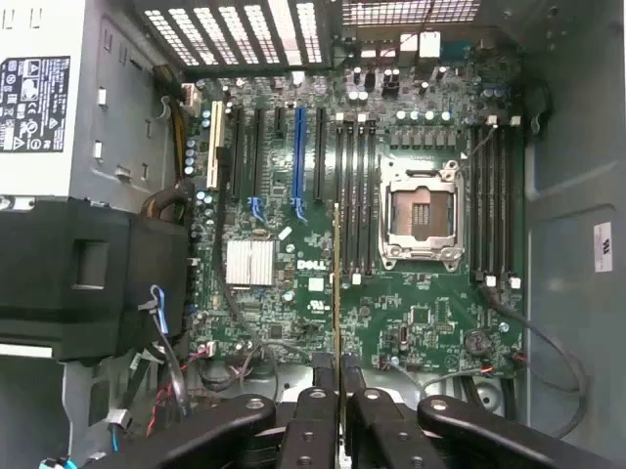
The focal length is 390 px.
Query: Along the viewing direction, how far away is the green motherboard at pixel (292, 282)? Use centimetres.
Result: About 36.7 centimetres.
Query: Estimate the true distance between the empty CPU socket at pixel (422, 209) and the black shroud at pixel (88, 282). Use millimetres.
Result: Estimated: 276 millimetres.
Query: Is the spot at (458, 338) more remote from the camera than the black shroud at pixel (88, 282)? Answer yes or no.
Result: Yes.
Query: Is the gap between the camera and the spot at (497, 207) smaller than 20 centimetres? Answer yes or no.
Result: No.
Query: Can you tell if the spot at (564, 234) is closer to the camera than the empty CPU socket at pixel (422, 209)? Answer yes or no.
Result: Yes.
